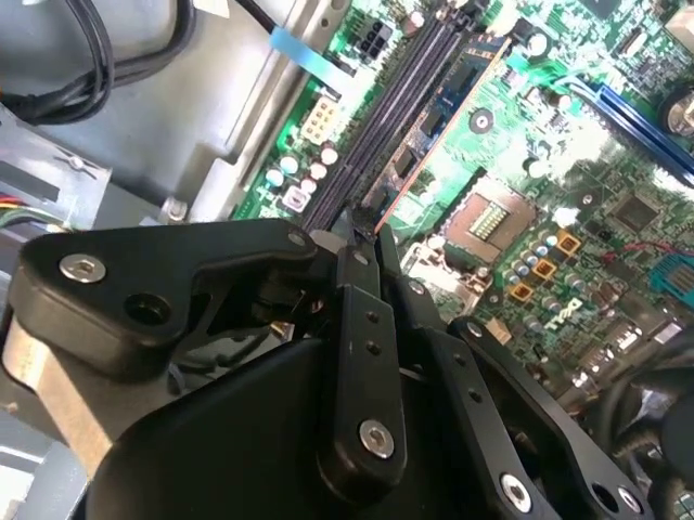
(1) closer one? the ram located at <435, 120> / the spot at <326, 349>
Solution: The spot at <326, 349>
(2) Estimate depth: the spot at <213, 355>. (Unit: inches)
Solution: 11.2in
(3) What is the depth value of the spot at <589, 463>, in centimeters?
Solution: 8.3cm
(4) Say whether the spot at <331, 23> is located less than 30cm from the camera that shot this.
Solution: Yes
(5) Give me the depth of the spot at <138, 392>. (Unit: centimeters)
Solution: 6.6cm
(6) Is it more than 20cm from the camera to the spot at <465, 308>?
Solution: Yes
